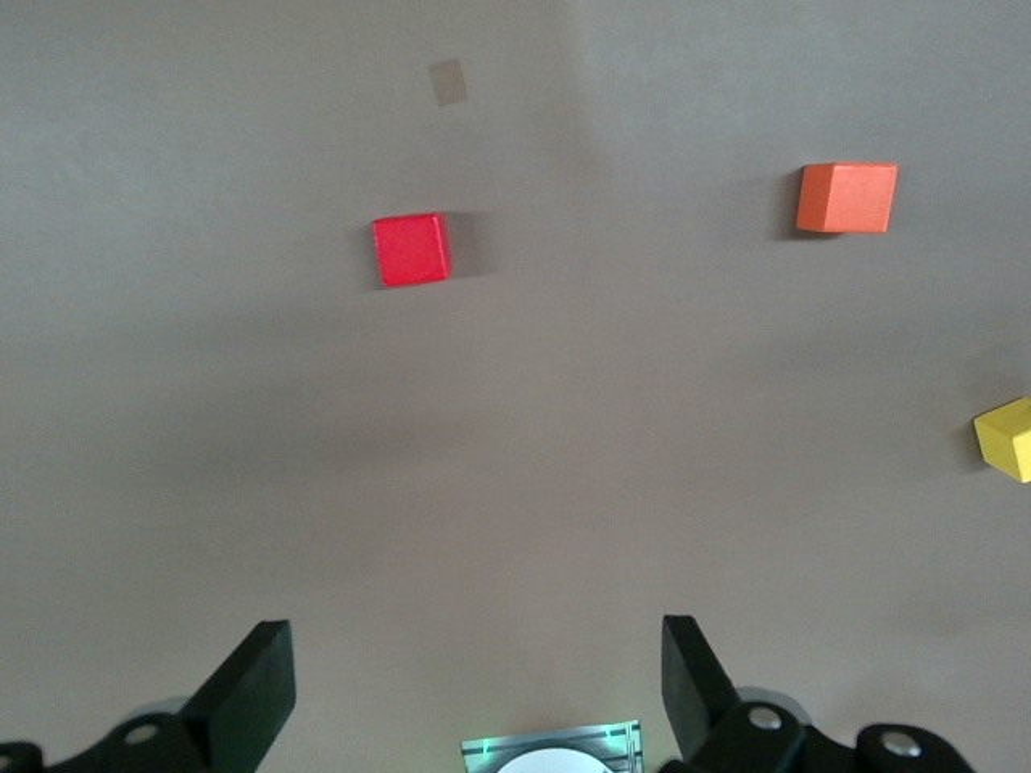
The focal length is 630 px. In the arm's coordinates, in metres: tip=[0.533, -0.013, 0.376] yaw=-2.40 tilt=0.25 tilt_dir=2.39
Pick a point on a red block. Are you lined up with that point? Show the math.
Red block: pixel (413, 253)
Where the gripper would land: (498, 320)
Gap right in the image ≈ -0.060 m
Gap up in the image ≈ 0.060 m
Image right, in the arm's axes = (cos(yaw), sin(yaw)) = (cos(-2.40), sin(-2.40)) = (-0.737, -0.675)
Image up, in the arm's axes = (-sin(yaw), cos(yaw)) = (0.675, -0.737)
Move = gap right × image right + gap up × image up = -0.060 × (-0.737, -0.675) + 0.060 × (0.675, -0.737) = (0.085, -0.004) m
Goal = tip + move = (0.533, -0.013) + (0.085, -0.004) = (0.618, -0.017) m
Distance to move = √(0.085² + (-0.004)²) = 0.085 m
Lined up (within 0.02 m)? 0.085 ≥ 0.02, so no
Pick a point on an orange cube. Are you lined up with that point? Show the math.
Orange cube: pixel (846, 194)
Where the gripper would land: (498, 320)
Gap right in the image ≈ 0.258 m
Gap up in the image ≈ 0.096 m
Image right, in the arm's axes = (cos(yaw), sin(yaw)) = (cos(-2.40), sin(-2.40)) = (-0.737, -0.675)
Image up, in the arm's axes = (-sin(yaw), cos(yaw)) = (0.675, -0.737)
Move = gap right × image right + gap up × image up = 0.258 × (-0.737, -0.675) + 0.096 × (0.675, -0.737) = (-0.125, -0.245) m
Goal = tip + move = (0.533, -0.013) + (-0.125, -0.245) = (0.408, -0.258) m
Distance to move = √((-0.125)² + (-0.245)²) = 0.275 m
Lined up (within 0.02 m)? 0.275 ≥ 0.02, so no
